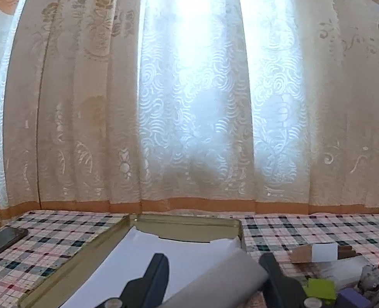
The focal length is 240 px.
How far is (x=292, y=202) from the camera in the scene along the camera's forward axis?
55.0 centimetres

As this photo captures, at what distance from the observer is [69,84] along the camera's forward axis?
0.536 m

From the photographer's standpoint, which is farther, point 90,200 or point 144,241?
point 90,200

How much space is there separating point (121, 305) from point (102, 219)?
0.495m

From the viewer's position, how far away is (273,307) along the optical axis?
7.2cm

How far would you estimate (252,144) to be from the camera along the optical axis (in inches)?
21.26

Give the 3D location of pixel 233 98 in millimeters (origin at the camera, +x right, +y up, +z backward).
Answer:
(97, 128, -521)

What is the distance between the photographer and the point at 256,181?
55.9 cm

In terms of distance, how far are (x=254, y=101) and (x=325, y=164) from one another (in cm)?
24.5

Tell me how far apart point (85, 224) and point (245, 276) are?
481mm

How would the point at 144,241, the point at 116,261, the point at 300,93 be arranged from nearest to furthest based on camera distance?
the point at 116,261
the point at 144,241
the point at 300,93

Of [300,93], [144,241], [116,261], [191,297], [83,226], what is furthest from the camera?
[300,93]

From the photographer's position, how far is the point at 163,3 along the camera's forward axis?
0.517 metres

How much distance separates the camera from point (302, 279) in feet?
0.841

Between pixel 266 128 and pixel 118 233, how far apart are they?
0.395 m

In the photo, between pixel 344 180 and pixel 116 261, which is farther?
pixel 344 180

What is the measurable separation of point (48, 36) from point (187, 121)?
0.481 m

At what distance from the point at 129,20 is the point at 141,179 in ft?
1.316

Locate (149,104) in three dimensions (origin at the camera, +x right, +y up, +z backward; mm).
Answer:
(-90, 114, -527)

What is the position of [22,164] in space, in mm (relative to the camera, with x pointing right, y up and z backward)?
(-469, -5, -544)

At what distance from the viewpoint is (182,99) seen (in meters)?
0.576

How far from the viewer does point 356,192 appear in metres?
0.535
